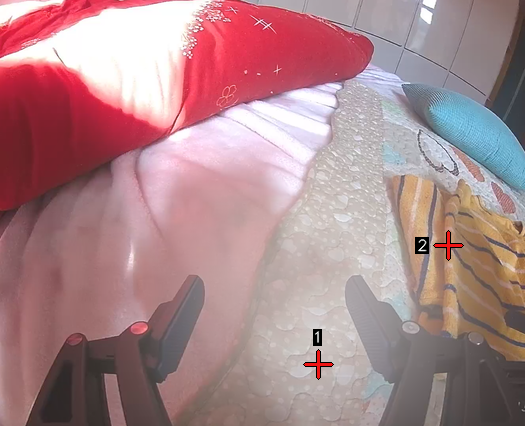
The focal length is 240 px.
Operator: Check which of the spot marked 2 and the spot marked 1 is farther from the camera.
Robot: spot marked 2
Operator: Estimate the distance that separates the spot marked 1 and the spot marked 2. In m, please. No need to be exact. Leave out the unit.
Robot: 0.15
